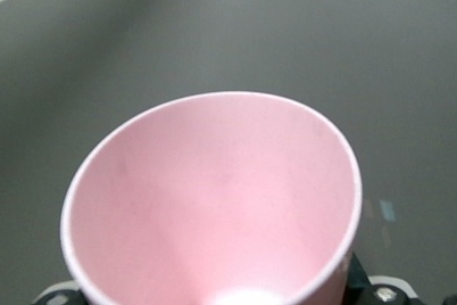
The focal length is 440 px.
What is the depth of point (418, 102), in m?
0.335
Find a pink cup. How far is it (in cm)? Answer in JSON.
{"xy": [212, 213], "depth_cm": 15.5}
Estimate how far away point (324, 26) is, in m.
0.475
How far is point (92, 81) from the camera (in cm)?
37.7
